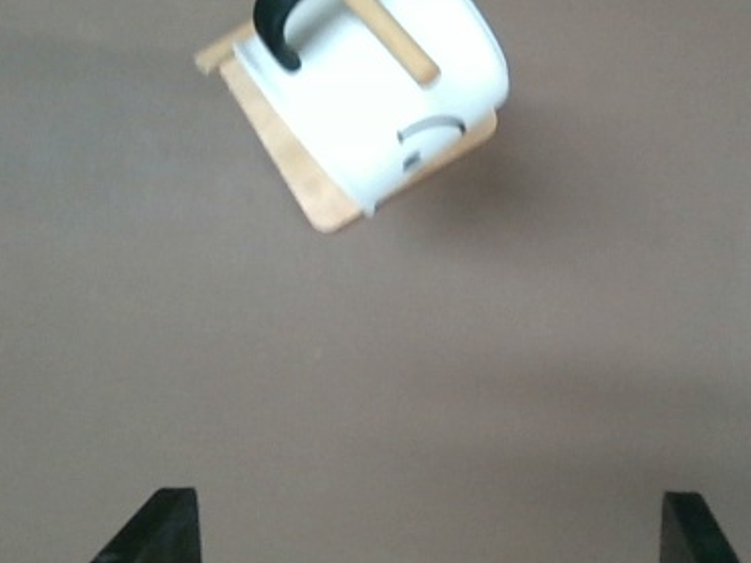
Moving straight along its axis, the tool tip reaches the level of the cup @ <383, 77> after 15 cm.
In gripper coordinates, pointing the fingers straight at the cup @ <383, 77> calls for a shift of 3 cm to the left and 11 cm up.
